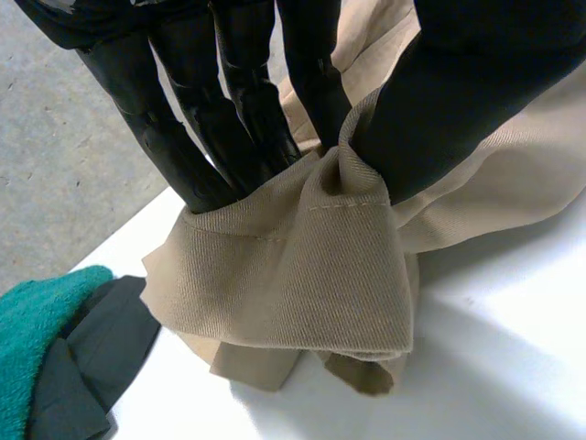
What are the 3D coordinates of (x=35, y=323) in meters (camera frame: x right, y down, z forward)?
(-0.194, 0.075, 0.268)

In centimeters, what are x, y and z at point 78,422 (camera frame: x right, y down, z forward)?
(-13.0, 12.0, 21.6)

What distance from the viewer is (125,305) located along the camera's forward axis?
28.8 cm

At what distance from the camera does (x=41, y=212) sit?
580mm

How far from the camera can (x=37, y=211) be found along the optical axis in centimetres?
57.7

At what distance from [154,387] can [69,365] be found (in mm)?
62

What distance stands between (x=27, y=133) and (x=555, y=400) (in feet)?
2.26

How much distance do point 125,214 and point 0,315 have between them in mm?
353

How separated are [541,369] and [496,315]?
0.03 meters

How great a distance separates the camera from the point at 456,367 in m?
0.15

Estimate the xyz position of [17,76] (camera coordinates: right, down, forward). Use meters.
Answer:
(-0.410, -0.218, 0.530)

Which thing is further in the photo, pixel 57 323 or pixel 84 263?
pixel 84 263

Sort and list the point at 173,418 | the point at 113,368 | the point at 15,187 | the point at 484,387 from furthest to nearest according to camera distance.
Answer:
the point at 15,187
the point at 113,368
the point at 173,418
the point at 484,387

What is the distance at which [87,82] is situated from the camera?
0.57 metres

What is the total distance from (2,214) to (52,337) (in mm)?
421

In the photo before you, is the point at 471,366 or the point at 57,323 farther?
the point at 57,323

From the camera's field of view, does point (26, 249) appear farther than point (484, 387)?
Yes

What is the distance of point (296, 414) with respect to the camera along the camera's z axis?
0.17 meters

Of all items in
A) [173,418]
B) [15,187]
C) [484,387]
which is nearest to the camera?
[484,387]

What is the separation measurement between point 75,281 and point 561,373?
0.38m

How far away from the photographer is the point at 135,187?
25.23 inches

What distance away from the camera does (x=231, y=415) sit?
0.606 ft

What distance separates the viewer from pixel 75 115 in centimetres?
57.4
